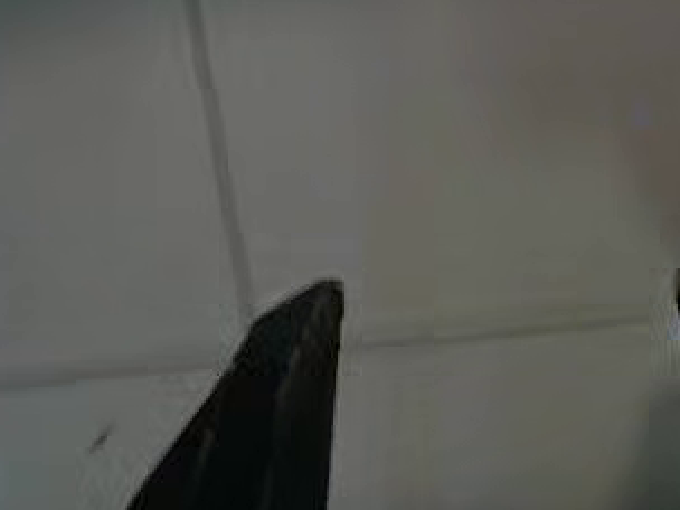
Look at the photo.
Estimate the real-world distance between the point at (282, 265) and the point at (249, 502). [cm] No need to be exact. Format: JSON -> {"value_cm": 63}
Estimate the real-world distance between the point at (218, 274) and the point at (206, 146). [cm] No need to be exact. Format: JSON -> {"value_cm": 10}
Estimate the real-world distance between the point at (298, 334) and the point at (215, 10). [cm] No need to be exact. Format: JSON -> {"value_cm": 60}
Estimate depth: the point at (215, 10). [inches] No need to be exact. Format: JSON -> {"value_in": 26}
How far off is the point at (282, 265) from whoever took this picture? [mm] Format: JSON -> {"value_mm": 710}
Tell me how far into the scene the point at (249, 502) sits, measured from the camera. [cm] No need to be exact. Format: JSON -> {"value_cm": 8}
